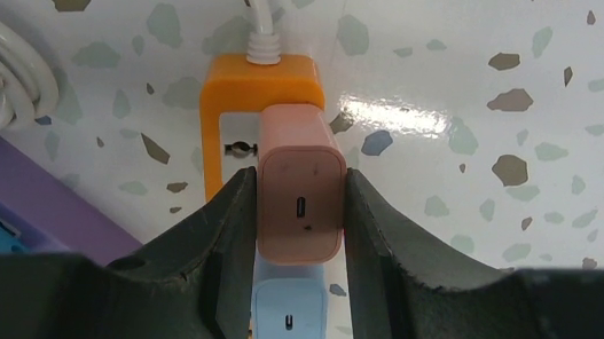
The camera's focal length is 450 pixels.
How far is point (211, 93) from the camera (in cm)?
17.0
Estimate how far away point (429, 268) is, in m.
0.07
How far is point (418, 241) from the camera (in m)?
0.09
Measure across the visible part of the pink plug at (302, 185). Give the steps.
Real span ≈ 5.7 cm
Edges: (302, 104), (302, 263)
Apparent span = 263 − 104 = 159 px
